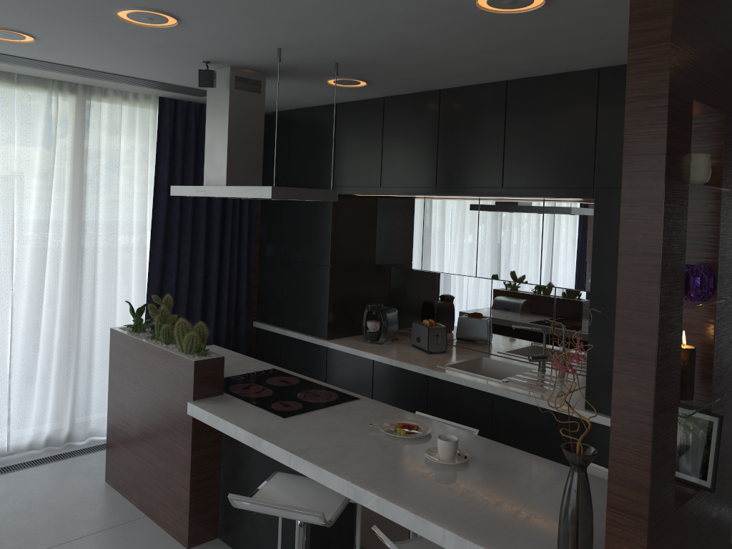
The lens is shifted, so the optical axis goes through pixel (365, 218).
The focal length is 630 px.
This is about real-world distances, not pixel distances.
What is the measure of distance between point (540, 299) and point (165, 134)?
9.90ft

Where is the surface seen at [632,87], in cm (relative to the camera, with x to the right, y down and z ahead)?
(69, -34, 164)

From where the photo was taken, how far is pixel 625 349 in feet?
5.37

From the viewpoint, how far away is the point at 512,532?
201cm

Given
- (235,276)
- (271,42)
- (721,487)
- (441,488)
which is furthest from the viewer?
(235,276)

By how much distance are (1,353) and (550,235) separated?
3658 mm

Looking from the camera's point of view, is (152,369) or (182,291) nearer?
(152,369)

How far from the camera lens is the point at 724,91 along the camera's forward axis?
1.87 meters

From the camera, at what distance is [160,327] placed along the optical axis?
11.8ft

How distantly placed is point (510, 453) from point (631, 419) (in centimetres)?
115

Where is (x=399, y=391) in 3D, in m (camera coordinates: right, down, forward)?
(0.22, 1.16, 4.24)

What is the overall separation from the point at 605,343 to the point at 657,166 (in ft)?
6.19

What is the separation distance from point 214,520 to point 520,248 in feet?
7.96

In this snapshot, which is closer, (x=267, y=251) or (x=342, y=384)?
(x=342, y=384)

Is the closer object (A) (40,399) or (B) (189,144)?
(A) (40,399)

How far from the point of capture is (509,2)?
2.32 m

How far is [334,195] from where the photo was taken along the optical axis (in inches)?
135

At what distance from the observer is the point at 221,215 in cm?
517

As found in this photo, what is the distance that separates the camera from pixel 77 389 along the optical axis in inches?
178

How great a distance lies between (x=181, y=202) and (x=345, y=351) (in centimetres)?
174

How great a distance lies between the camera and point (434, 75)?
12.0 ft

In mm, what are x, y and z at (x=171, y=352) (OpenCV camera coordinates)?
(-1033, 713, 3361)

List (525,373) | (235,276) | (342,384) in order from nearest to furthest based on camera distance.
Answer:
1. (525,373)
2. (342,384)
3. (235,276)
